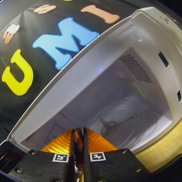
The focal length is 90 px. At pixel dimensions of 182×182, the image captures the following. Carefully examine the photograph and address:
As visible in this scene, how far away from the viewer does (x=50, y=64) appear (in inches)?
18.20

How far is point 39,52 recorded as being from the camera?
45.0 cm

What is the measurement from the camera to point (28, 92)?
487mm

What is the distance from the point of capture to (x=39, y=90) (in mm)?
486

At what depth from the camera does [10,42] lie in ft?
1.43

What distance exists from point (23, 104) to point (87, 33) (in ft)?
2.14

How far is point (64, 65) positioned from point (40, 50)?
197 mm

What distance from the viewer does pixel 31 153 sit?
0.05m

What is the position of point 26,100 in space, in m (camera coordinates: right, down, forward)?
(-0.420, 0.074, 0.494)

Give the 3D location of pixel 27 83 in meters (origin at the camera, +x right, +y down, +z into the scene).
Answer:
(-0.393, -0.055, 0.478)

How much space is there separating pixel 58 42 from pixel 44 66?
7.09 inches

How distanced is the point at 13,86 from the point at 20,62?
207 millimetres

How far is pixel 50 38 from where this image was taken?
43.8 centimetres

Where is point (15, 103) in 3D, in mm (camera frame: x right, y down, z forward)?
(-535, 103, 494)

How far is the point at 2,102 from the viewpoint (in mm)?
488

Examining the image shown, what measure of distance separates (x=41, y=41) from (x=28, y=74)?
25.9cm

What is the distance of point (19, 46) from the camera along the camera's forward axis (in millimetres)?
441

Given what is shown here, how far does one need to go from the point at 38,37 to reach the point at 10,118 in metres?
0.73
